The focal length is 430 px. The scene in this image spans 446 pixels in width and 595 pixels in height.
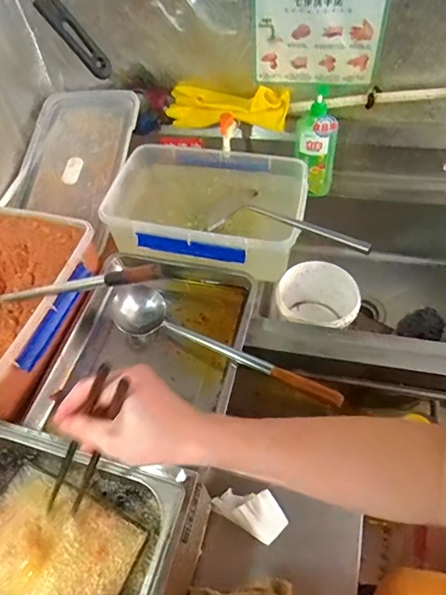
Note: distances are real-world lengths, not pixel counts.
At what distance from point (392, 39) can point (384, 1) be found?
0.078 m

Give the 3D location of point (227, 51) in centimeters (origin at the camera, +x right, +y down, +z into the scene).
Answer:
(1.0, -52.4, 91.7)

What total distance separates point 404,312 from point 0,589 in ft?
3.311

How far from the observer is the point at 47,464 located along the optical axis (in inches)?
23.00

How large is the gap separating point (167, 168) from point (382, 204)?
1.756 ft

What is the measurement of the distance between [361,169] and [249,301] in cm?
45.5

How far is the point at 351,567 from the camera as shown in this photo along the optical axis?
61.4cm

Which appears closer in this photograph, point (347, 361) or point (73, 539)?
point (73, 539)

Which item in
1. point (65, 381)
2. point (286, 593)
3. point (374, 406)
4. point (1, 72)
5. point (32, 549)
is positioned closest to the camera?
point (32, 549)

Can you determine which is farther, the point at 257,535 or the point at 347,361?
the point at 347,361

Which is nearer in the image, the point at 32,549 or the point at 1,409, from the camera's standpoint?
the point at 32,549

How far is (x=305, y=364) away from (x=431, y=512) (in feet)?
1.650

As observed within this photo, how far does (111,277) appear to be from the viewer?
2.258 feet

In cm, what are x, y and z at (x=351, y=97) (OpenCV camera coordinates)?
(27.3, -42.6, 91.8)

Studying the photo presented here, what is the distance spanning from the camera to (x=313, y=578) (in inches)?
24.35

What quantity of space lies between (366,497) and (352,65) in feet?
2.732

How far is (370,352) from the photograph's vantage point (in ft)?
2.723

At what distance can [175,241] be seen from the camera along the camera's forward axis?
88.2 centimetres

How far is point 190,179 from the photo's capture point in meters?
1.011

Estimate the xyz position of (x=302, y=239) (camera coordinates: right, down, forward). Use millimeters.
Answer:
(223, -161, 1208)

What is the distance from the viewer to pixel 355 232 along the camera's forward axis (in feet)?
3.911

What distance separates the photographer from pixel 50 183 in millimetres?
1009

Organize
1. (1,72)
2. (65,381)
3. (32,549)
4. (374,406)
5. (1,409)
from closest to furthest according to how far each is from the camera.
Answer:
1. (32,549)
2. (1,409)
3. (65,381)
4. (1,72)
5. (374,406)
